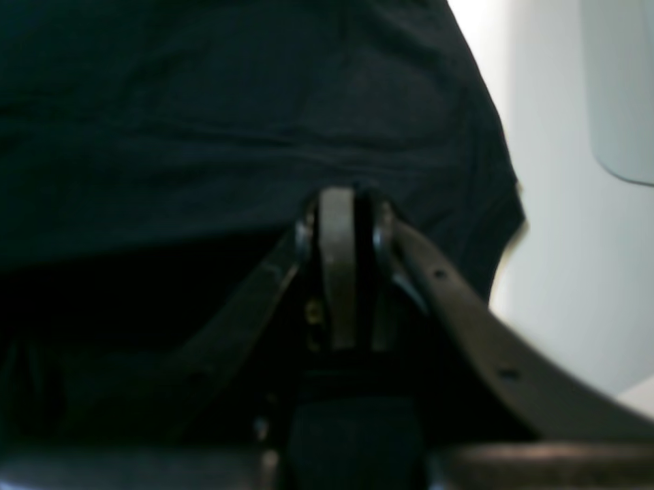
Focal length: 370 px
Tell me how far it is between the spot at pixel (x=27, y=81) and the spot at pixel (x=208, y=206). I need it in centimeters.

13.7 centimeters

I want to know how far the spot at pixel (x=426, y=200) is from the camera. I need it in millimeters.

232 millimeters

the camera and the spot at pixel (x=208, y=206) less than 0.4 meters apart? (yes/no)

yes

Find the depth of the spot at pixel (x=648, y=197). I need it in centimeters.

24.4 centimeters

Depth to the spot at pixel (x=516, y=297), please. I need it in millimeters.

217 millimeters

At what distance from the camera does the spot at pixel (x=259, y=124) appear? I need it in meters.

0.241 meters

